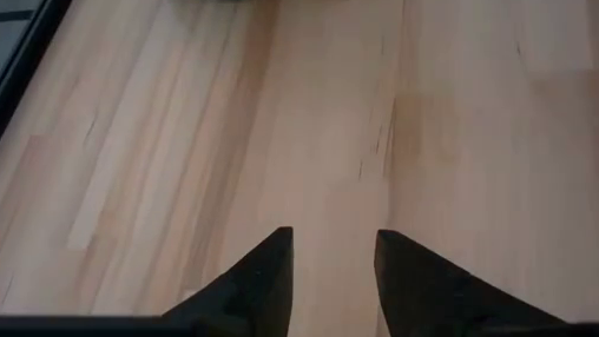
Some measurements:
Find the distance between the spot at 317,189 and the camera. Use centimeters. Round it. approximately 27 centimeters
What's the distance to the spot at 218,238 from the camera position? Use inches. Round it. approximately 11 inches
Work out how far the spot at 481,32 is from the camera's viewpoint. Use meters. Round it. approximately 0.30 meters
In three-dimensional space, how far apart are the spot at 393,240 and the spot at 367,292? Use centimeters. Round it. approximately 15 centimeters
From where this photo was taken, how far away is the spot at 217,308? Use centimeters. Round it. approximately 6 centimeters
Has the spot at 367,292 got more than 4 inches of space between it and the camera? yes
